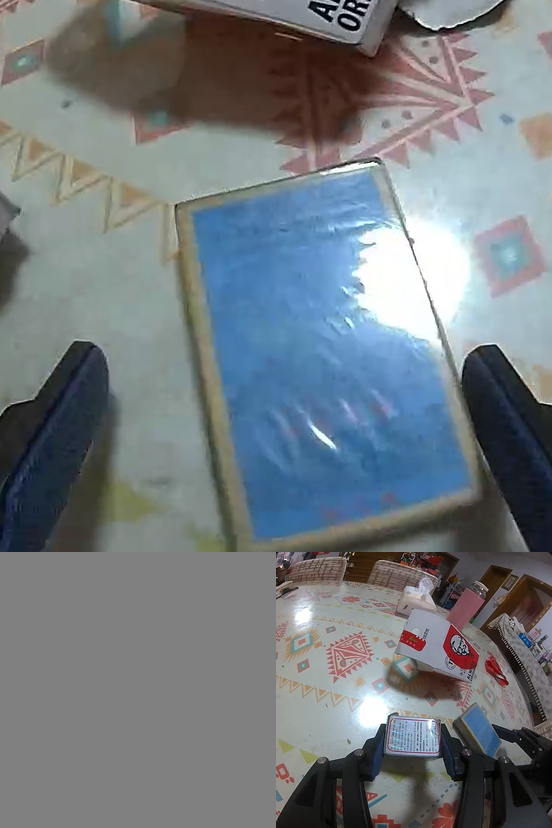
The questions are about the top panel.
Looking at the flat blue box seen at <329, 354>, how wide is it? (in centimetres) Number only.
5.4
